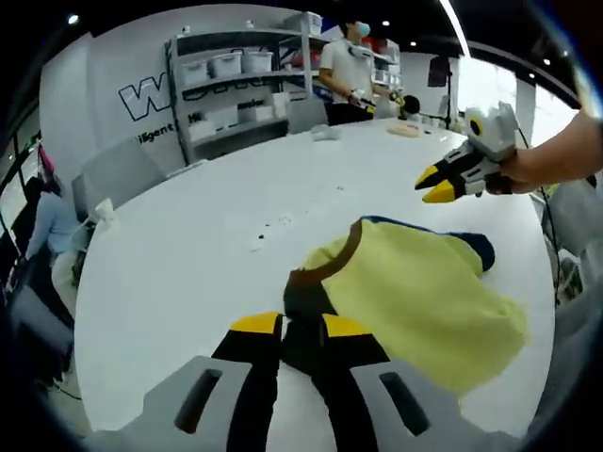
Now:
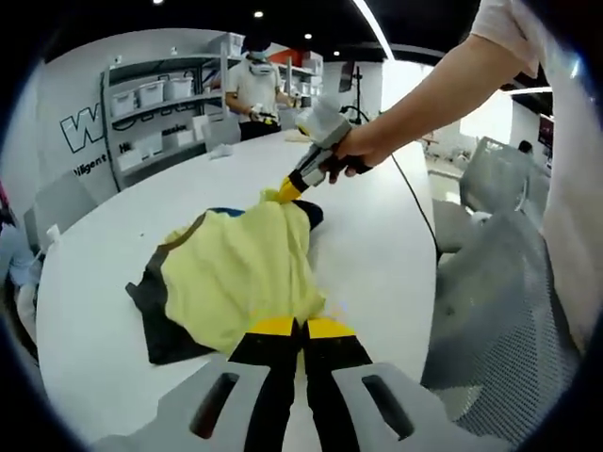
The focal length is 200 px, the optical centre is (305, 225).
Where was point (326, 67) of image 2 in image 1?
[402, 57]
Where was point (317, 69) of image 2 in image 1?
[395, 58]
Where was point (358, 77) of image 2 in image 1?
[449, 74]
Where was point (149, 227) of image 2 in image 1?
[267, 226]
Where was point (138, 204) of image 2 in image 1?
[232, 186]
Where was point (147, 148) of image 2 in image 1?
[221, 120]
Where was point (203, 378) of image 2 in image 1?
on the gripper
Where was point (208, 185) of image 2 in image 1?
[334, 175]
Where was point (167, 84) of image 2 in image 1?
[244, 56]
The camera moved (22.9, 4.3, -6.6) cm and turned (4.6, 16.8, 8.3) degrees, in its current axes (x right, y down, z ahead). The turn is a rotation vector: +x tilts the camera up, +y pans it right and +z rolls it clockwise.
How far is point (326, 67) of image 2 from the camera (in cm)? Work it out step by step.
Match in image 1: (402, 57)
Lens distortion: too large to triangulate
Depth: about 470.1 cm
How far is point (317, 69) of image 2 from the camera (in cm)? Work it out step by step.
Match in image 1: (395, 58)
Lens distortion: too large to triangulate
Depth: about 373.9 cm
